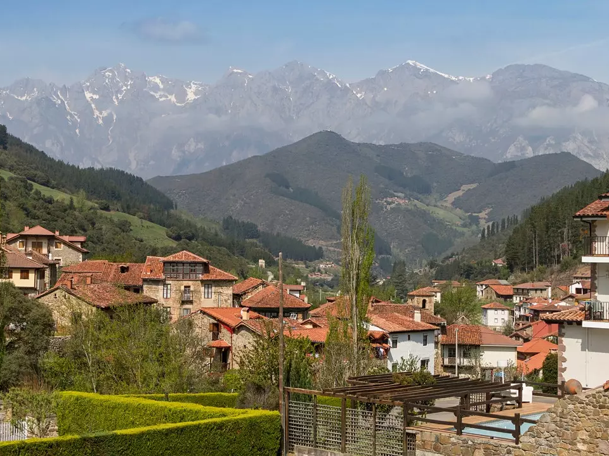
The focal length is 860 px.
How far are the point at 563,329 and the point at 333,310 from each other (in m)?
27.2

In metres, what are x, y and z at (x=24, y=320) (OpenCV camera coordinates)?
(-16.92, 5.58, 52.13)

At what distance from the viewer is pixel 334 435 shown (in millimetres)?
23923

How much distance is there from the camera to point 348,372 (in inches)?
1308

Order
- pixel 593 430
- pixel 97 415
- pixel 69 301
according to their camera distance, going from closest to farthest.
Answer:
pixel 593 430 → pixel 97 415 → pixel 69 301

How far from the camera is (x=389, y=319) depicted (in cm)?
6192

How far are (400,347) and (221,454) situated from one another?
1459 inches

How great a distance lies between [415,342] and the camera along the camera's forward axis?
6136cm

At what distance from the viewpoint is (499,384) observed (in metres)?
24.1

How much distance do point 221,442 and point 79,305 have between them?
118 feet

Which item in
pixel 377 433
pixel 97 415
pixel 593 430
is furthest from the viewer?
pixel 97 415

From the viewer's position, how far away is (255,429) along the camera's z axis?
24779 millimetres

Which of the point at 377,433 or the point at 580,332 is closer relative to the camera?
the point at 377,433

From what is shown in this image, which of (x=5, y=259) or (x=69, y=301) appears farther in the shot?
(x=69, y=301)

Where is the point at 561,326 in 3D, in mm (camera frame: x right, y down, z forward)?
(9214, 3534, 30936)

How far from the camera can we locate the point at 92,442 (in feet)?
70.9

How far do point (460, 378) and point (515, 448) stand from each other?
292 inches

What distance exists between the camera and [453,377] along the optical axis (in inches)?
1062

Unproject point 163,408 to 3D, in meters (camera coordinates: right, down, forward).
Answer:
(-4.23, 5.44, 25.99)

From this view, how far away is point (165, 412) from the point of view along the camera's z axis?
25.9 meters

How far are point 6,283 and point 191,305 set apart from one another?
3820 centimetres

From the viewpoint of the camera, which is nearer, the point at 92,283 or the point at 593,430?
the point at 593,430

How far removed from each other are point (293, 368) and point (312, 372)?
499 centimetres
